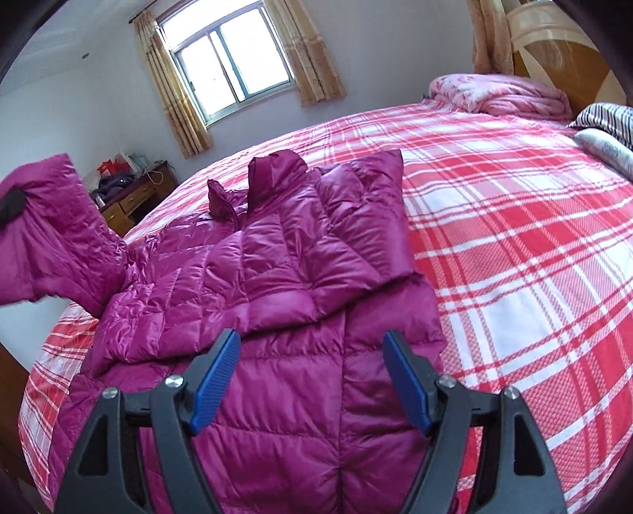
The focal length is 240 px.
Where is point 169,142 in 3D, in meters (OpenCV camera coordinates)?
(-1.435, -1.311, 1.929)

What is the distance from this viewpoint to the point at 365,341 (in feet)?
0.430

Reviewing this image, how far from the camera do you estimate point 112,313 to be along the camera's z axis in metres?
0.215

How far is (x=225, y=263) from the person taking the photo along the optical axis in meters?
0.230

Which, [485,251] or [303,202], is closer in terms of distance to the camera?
[485,251]

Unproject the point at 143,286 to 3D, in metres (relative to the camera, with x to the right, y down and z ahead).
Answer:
(-0.222, 0.023, 0.268)

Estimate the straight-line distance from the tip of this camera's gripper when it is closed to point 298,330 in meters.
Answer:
0.026

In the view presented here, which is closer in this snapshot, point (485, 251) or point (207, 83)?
point (485, 251)

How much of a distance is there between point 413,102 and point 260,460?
2229 millimetres

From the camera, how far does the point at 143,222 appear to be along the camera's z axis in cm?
78.6

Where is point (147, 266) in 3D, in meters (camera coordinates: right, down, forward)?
(-0.249, -0.005, 0.312)

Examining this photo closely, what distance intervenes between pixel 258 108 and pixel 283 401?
2.245 meters

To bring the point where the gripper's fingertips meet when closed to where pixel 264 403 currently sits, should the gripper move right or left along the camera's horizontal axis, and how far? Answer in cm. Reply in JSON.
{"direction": "left", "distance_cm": 2.6}

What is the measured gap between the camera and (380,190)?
0.637 feet

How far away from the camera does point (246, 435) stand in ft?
0.340

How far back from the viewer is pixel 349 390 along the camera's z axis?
11.2 cm

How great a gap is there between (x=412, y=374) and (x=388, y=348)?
2.4 centimetres

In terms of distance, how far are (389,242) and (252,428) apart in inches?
5.62

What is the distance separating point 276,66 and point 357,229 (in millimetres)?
2241

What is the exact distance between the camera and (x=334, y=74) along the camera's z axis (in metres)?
1.424

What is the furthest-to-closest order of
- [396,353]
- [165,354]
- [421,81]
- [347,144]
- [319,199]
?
[421,81] → [347,144] → [319,199] → [165,354] → [396,353]

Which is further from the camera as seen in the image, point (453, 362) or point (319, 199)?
point (319, 199)

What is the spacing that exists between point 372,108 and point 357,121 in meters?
1.152

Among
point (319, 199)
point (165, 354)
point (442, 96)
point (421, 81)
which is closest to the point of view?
point (165, 354)

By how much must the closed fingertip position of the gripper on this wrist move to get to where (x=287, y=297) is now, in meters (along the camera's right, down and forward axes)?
(-0.016, -0.017, 0.039)

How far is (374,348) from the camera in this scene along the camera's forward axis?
0.416 feet

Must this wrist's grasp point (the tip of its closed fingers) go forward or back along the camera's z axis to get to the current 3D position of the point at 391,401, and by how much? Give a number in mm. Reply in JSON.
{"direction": "back", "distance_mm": 30}
